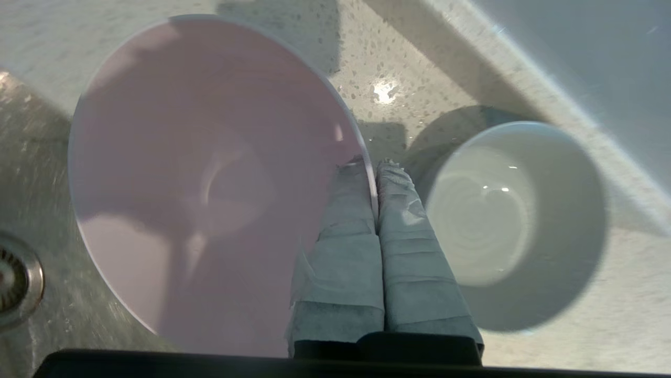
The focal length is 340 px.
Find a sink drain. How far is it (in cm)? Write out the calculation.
Position in the image: (22, 279)
Edges: (21, 241), (21, 320)
Span in pixels = 320 - 241 = 79 px
Real span ≈ 9.5 cm
Distance = focal length × real span / span in pixels = 340 × 9.5 / 79 = 40.9 cm
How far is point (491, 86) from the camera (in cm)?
20.1
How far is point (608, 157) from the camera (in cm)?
19.7
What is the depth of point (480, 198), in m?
0.232
